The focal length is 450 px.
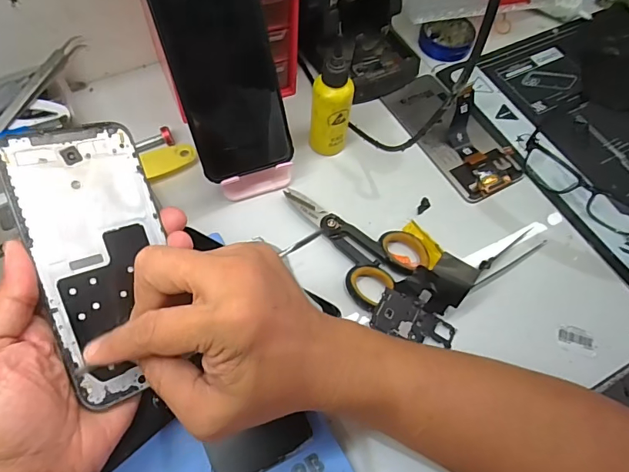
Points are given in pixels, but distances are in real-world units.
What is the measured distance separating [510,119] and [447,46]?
0.389ft

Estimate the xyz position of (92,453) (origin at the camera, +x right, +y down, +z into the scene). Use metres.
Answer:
(-0.118, 0.116, 0.235)

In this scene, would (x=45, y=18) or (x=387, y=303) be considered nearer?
(x=387, y=303)

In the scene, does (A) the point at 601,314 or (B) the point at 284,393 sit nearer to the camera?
(B) the point at 284,393

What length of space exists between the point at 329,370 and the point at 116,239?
0.15 m

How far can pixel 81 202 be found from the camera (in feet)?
0.85

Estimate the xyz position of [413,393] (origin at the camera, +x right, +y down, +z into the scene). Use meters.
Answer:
(0.056, 0.089, 0.252)

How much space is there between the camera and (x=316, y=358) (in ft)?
0.80

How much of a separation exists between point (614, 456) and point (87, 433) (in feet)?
0.98

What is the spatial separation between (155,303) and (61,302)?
56mm

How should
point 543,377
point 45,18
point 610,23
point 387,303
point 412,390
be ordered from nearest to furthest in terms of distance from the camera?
point 412,390
point 543,377
point 387,303
point 45,18
point 610,23

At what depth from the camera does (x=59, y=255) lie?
0.25m

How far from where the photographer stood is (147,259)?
8.92 inches

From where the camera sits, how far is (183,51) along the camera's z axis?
327 millimetres

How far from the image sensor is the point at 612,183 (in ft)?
1.45

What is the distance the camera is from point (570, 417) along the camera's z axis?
0.886ft

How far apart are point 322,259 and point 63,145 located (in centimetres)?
21.0

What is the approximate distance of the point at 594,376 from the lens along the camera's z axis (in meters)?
0.35

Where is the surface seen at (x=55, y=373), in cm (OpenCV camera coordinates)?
(-13.6, 7.3, 23.3)

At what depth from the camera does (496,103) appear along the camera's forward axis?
484mm

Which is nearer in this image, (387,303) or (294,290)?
(294,290)

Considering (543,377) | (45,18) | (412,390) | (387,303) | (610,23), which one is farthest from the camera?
(610,23)

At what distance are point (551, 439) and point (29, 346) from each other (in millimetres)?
295
